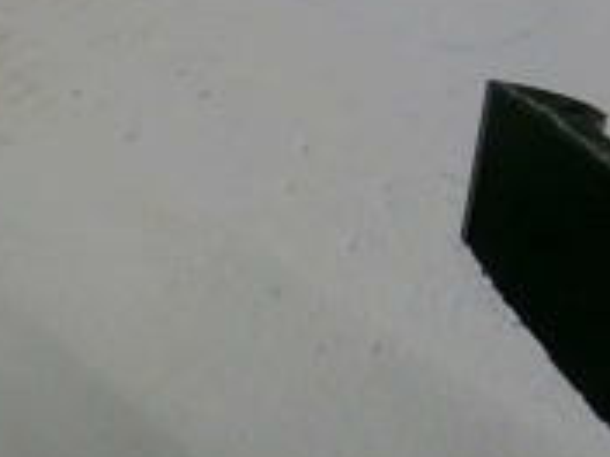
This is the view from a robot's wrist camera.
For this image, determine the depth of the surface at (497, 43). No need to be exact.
Approx. 29 cm
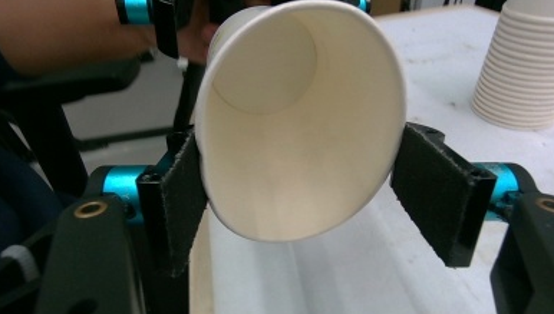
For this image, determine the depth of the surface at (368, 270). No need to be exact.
Approx. 19 cm
